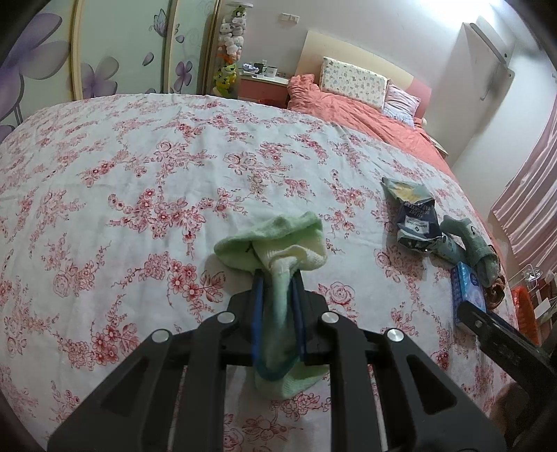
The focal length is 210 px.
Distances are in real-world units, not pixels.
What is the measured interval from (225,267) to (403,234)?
0.471 ft

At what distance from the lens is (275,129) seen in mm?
262

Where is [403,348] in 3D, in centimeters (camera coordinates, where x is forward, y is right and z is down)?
(5.7, 4.5, 4.3)

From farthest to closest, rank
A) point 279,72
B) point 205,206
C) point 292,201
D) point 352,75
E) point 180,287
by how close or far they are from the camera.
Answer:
1. point 279,72
2. point 352,75
3. point 292,201
4. point 205,206
5. point 180,287

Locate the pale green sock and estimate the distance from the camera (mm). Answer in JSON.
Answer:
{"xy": [279, 243], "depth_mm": 121}

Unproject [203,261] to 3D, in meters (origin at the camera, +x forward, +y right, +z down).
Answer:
(0.127, -0.046, 0.022)

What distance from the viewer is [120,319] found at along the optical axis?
88mm

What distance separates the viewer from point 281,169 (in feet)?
0.675

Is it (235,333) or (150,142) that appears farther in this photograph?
(150,142)

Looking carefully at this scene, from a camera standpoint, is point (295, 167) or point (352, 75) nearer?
point (295, 167)

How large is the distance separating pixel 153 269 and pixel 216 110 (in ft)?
0.814

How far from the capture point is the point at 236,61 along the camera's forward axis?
1467 mm

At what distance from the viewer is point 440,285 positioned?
16.3 cm

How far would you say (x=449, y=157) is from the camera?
86.08 inches

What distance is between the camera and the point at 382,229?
0.619ft

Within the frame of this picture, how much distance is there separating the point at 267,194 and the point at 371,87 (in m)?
2.036

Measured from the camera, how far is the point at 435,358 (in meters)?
0.113

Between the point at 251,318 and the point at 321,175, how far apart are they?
17.7 cm
